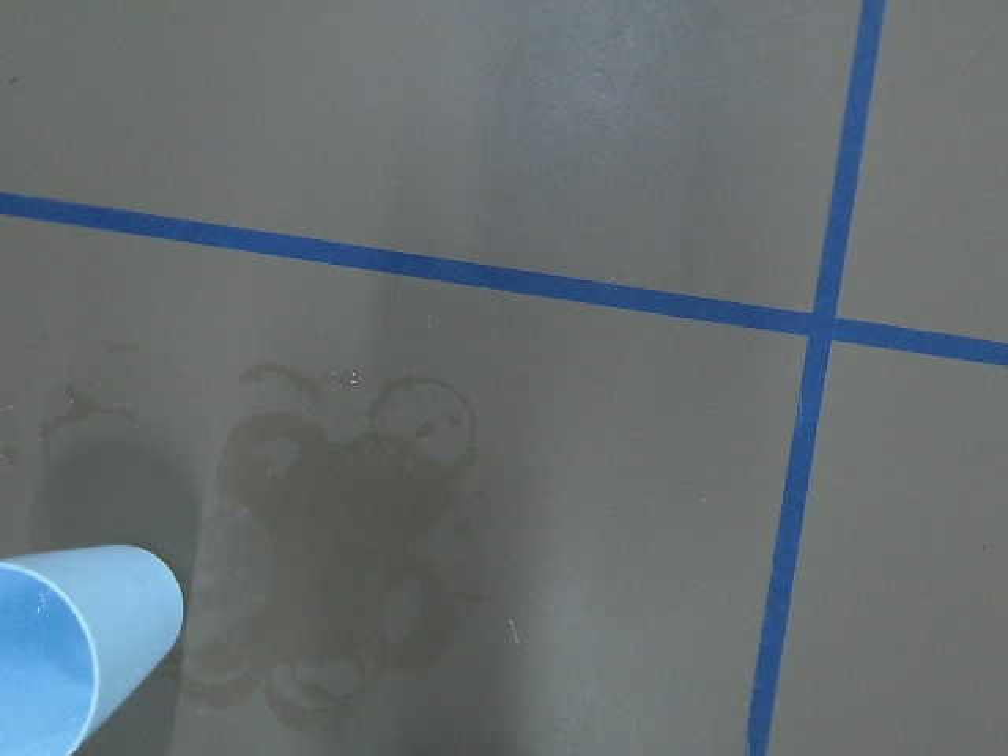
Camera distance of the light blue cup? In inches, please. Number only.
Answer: 11.7
